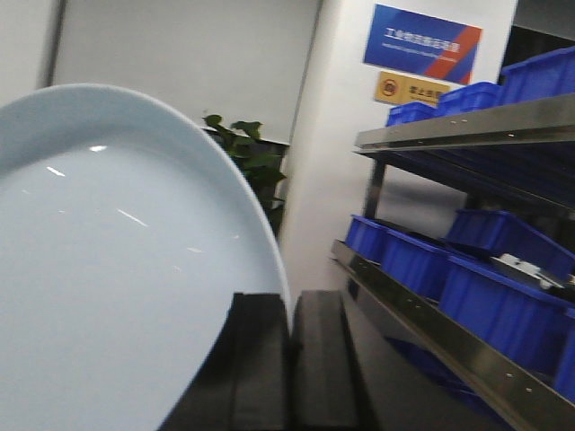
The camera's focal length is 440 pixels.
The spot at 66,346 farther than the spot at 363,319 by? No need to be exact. approx. 7 centimeters
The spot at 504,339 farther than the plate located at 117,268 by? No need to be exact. approx. 84 centimeters
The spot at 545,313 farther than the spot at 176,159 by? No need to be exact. approx. 76 centimeters
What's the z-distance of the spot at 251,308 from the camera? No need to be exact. approx. 10 centimeters
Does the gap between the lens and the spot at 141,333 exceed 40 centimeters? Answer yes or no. no
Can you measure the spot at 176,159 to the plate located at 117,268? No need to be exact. approx. 5 centimeters
